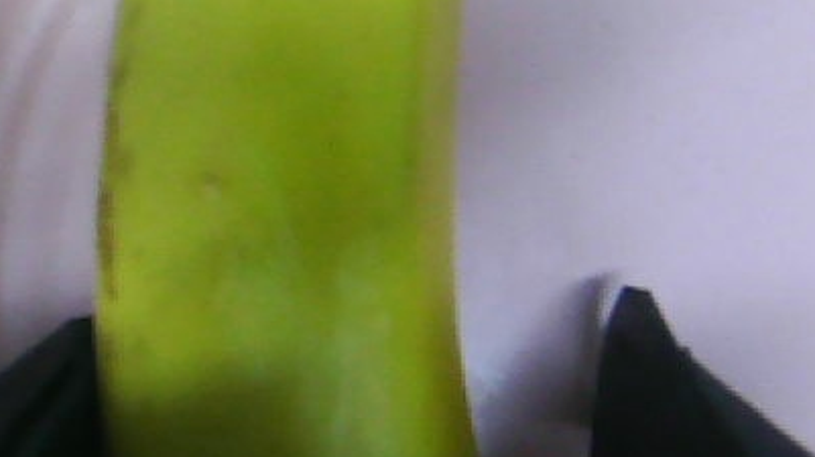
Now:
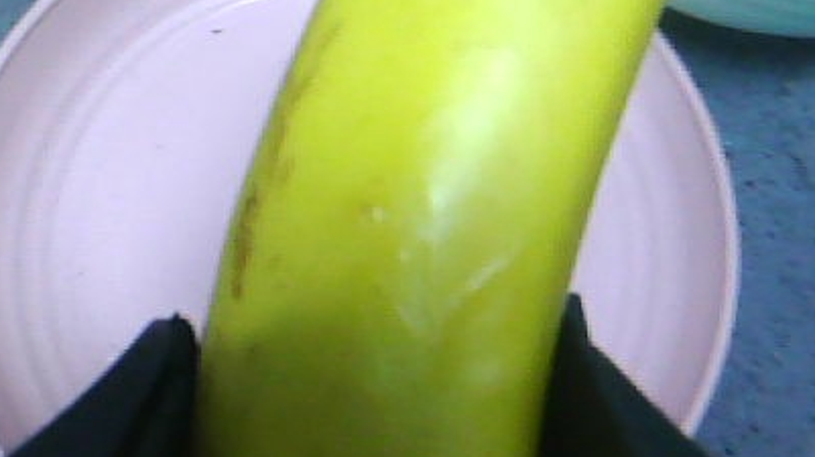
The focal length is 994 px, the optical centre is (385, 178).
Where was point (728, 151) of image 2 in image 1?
out of view
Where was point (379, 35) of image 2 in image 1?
moved
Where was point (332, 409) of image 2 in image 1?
moved
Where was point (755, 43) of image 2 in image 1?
out of view
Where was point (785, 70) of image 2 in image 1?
out of view
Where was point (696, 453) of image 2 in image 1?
on the gripper
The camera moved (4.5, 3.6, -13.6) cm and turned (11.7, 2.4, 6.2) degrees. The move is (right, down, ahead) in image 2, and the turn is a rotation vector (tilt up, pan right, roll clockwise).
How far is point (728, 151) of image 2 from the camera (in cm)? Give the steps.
Match in image 1: out of view, so can't triangulate
Depth ≈ 29.3 cm
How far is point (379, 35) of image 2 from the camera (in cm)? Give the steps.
Match in image 1: it moved, so can't triangulate
Depth ≈ 10.4 cm
